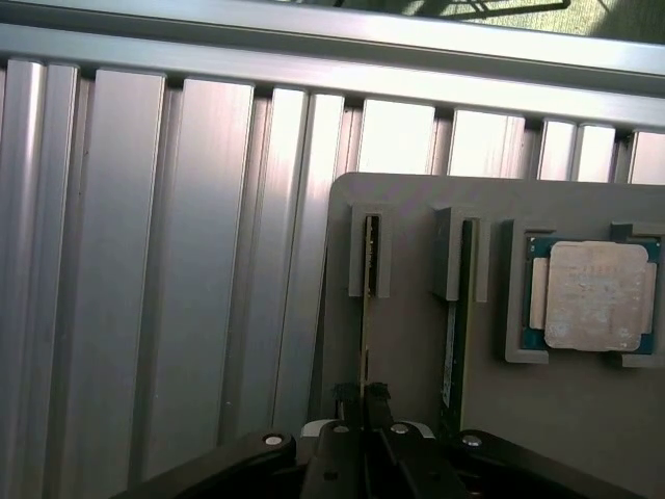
Query: the depth at the ram? Answer in a sentence.
Result: As far as I can tell, the ram is 15.8 cm from the camera.
Query: Let me check the distance from the ribbed metal table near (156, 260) to the square silver processor near (592, 297). Answer in a sentence.
Result: The actual distance between the ribbed metal table and the square silver processor is close to 18.3 cm.
Query: Report the depth value at the grey holder. Answer in a sentence.
Result: The grey holder appears at a camera distance of 17.3 cm.
